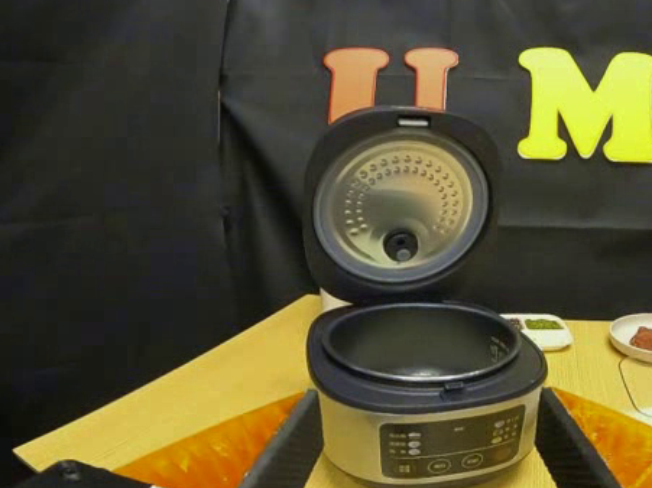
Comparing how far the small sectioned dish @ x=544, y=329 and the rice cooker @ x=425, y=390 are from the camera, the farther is the small sectioned dish.
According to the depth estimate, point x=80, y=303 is 84.5 cm from the camera.
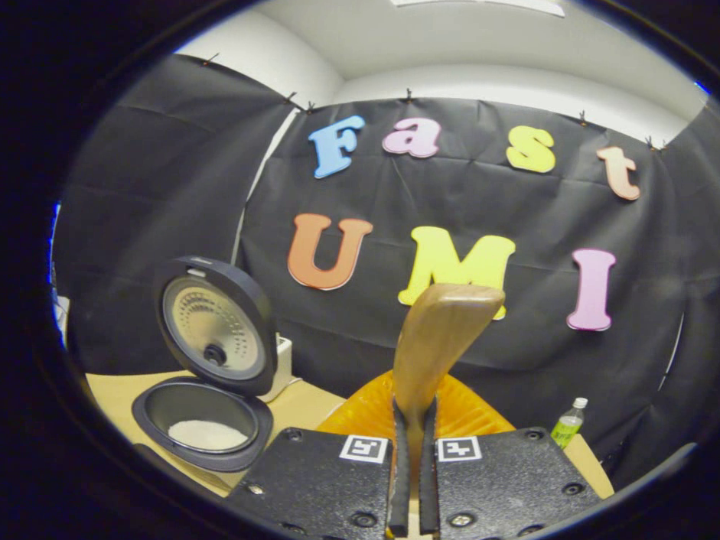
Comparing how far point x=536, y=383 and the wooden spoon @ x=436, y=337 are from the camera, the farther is point x=536, y=383.
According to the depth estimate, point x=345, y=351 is 76.4 cm from the camera.
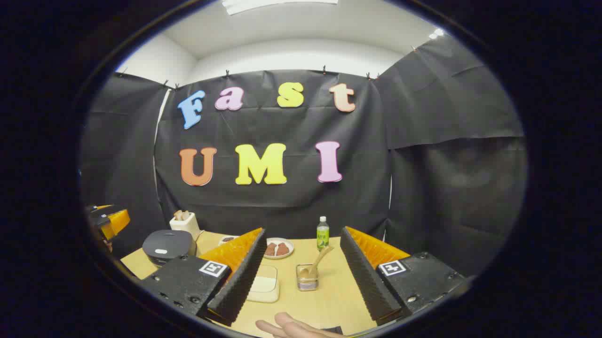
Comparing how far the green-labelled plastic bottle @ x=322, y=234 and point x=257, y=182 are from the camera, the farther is point x=257, y=182.
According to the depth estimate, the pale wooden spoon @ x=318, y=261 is 43.8 cm from the camera.
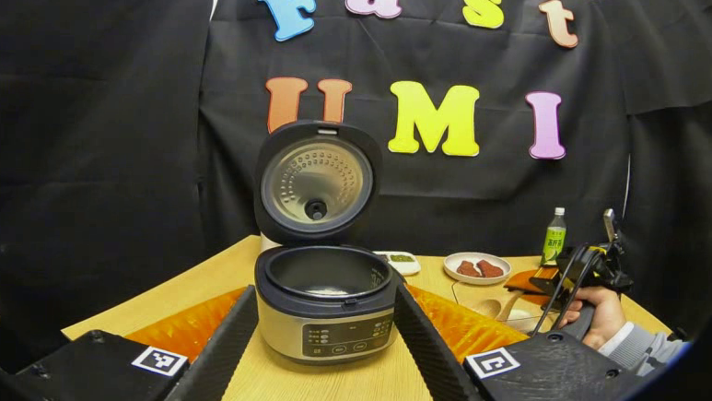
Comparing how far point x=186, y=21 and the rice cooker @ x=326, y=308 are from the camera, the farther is point x=186, y=21.
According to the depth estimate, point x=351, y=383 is 32.6 cm from the camera.
